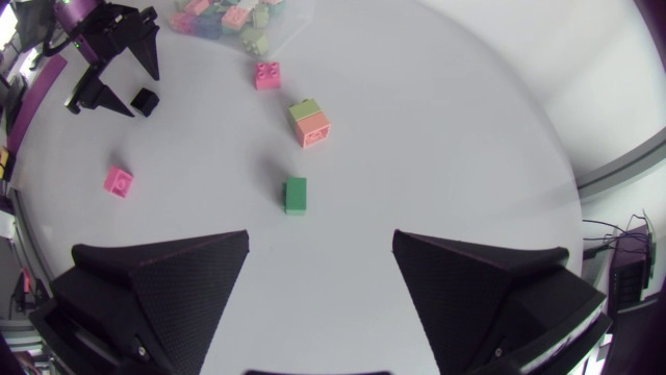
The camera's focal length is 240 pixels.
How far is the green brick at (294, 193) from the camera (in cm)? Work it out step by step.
Real size ≈ 3.4 cm
Opposite edges: (294, 177), (294, 214)
Size in pixels = 214 - 177 = 37 px
Depth = focal length * real size / size in pixels = 240 * 3.4 / 37 = 22.1 cm
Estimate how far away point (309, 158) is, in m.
0.27
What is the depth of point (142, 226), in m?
0.21
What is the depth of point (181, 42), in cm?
30.6
